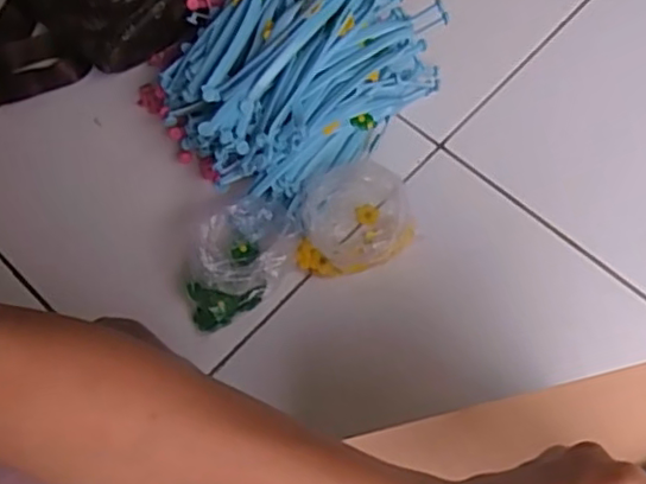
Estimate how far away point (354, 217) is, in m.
0.639
